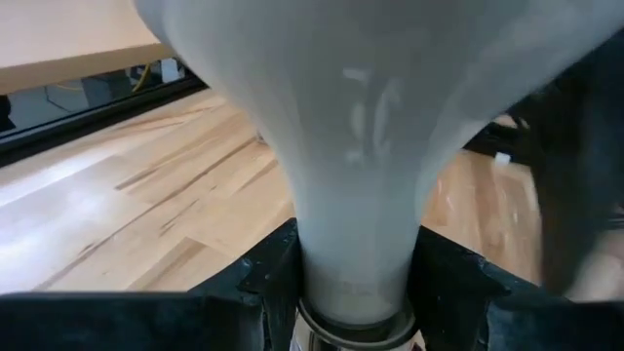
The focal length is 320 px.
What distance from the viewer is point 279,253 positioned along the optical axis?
0.255ft

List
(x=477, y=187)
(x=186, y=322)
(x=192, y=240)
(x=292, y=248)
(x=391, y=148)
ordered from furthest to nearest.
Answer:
(x=477, y=187), (x=192, y=240), (x=292, y=248), (x=391, y=148), (x=186, y=322)

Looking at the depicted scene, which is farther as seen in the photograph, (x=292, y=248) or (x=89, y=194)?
(x=89, y=194)

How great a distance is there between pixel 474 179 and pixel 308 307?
0.941 feet

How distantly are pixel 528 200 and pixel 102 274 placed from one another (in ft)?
1.157

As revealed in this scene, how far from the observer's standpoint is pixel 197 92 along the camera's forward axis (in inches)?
17.25

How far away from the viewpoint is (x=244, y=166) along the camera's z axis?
296 mm

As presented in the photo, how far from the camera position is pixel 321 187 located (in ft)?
0.232

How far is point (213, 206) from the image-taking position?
24.2 centimetres

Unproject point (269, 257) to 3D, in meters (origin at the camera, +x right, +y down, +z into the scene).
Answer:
(-0.011, 0.019, 0.075)

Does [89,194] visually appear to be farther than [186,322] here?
Yes

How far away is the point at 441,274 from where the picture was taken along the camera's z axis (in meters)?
0.071

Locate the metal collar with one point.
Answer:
(356, 327)

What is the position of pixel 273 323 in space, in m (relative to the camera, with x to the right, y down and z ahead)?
(-0.009, 0.031, 0.068)

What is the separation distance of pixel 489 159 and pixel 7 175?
0.459 metres

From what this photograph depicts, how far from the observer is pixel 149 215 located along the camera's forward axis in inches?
8.89

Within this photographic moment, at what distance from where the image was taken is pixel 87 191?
0.781 feet

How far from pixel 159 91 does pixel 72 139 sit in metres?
0.134
